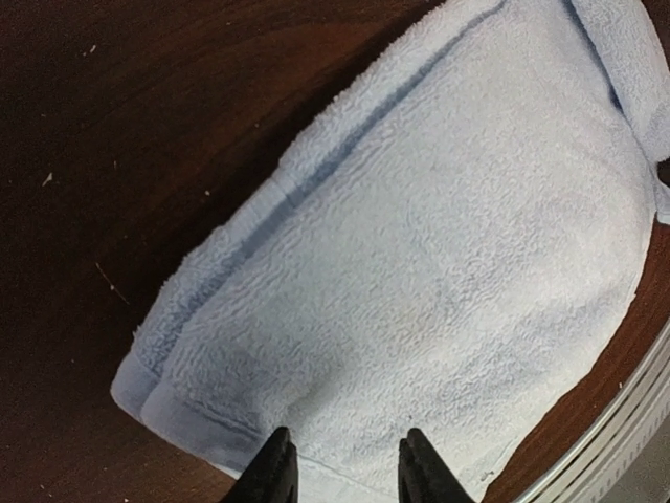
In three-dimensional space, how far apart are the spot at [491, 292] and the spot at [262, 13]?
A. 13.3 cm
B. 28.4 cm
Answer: A.
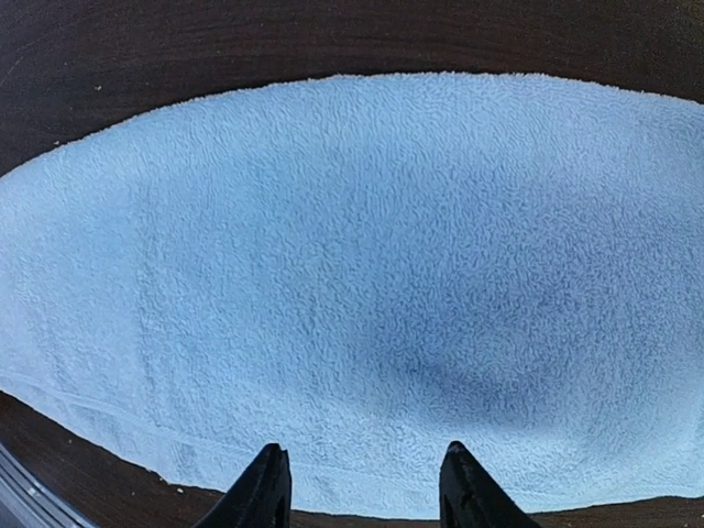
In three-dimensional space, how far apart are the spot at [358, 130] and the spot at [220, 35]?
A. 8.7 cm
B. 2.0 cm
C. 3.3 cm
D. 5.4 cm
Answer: A.
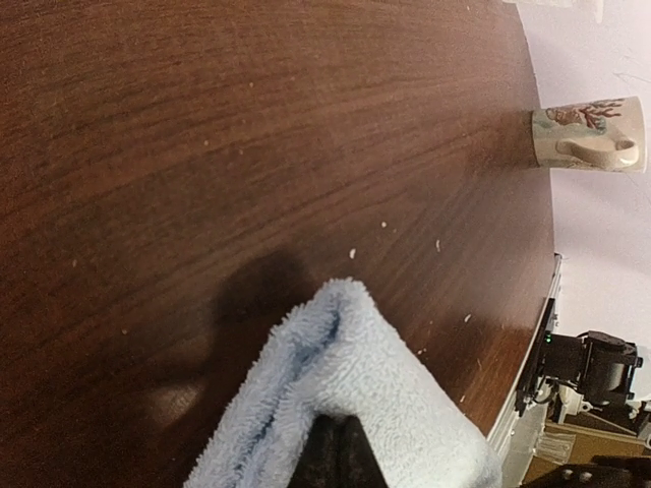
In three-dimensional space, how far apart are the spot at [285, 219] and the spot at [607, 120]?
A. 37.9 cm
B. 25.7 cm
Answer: A.
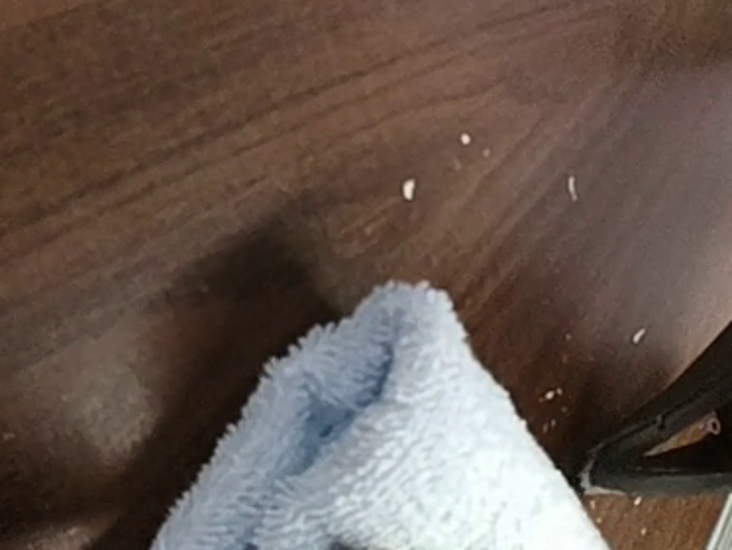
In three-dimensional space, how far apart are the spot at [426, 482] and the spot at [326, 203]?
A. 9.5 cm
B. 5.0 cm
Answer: B.
